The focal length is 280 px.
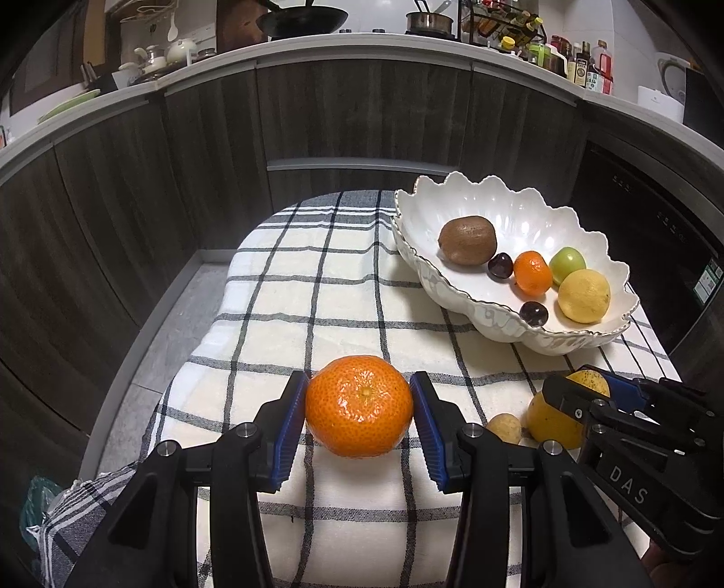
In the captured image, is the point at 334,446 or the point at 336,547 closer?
the point at 334,446

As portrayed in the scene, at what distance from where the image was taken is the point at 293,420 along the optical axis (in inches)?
3.44

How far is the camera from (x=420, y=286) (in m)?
0.271

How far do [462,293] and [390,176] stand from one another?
688 mm

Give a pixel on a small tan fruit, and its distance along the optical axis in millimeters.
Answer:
(504,427), 149 millimeters

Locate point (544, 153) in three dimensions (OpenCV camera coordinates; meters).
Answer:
(0.567, -0.472, 0.611)

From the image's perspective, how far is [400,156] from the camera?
0.713m

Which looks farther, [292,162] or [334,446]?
[292,162]

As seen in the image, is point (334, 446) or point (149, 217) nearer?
point (334, 446)

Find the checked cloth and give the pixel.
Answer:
(289,289)

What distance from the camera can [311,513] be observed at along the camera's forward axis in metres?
0.130

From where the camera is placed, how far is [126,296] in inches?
24.87

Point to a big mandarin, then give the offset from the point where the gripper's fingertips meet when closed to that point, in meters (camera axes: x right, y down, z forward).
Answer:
(359,405), offset (0.000, 0.000, -0.034)

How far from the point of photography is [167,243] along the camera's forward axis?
80.5 centimetres

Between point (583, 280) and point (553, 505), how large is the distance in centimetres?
23.7

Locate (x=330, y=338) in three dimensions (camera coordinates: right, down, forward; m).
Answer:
(-0.023, 0.025, 0.225)

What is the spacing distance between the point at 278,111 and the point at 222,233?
20.03 inches

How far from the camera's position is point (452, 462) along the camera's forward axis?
66 mm

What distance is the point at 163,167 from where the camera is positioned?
2.248 feet

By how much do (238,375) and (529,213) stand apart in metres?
0.398
